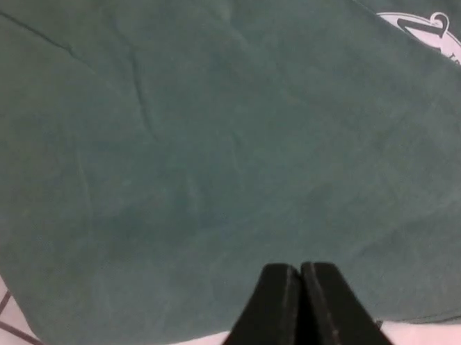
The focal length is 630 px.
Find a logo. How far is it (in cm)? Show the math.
Position in the image: (432, 34)
Endpoints: (427, 44), (445, 14)
Span in pixels = √((445 - 427)² + (44 - 14)²) = 35 px
Physical span ≈ 1.7 cm
Depth = focal length · physical span / span in pixels = 630 · 1.7 / 35 = 30.6 cm
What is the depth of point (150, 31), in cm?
29.7
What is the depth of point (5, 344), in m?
0.263
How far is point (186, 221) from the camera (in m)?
0.270
